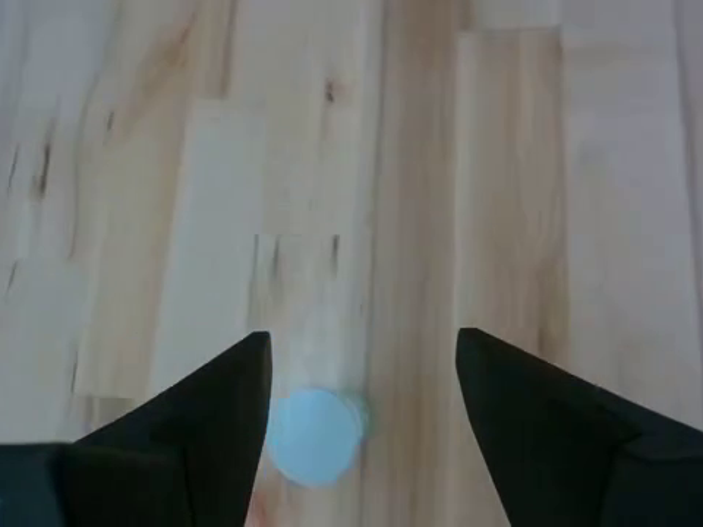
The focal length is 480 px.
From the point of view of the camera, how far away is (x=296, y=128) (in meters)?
0.225

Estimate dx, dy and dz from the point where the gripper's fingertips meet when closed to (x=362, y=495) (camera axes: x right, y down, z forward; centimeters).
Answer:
(0.2, 7.0, 7.4)

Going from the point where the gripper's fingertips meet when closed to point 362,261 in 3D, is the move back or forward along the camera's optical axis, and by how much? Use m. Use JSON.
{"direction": "forward", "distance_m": 0.096}

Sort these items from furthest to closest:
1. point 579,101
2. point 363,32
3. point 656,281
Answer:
point 363,32 → point 579,101 → point 656,281

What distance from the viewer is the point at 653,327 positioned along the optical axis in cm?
18.3

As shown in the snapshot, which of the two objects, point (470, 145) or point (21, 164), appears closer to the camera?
point (470, 145)

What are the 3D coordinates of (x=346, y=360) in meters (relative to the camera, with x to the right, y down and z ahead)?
(-0.003, 0.040, 0.197)

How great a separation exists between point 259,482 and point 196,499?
14.3cm

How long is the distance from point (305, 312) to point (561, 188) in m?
0.118

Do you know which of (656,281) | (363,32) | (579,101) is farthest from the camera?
(363,32)

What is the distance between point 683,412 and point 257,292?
0.168 metres

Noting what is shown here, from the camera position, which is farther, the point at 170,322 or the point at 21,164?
the point at 21,164

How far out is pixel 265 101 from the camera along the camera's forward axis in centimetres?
23.1

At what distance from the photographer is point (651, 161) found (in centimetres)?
19.7

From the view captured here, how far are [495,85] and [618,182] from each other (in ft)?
0.215

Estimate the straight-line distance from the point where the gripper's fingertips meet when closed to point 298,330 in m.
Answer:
0.097

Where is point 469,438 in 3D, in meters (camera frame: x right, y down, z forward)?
(0.045, 0.067, 0.183)

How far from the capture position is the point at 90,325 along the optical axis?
0.715 ft

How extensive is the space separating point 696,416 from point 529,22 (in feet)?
0.570

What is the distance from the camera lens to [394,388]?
0.628 feet

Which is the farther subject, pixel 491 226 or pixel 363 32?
pixel 363 32

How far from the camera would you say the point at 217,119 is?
0.233 meters

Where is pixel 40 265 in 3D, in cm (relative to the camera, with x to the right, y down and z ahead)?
(-15.9, 0.1, 23.0)

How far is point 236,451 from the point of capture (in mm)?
77

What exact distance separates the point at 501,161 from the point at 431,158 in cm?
2.9

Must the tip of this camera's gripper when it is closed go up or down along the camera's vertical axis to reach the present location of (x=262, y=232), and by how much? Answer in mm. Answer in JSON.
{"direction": "up", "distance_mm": 35}

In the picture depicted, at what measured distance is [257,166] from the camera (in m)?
0.224
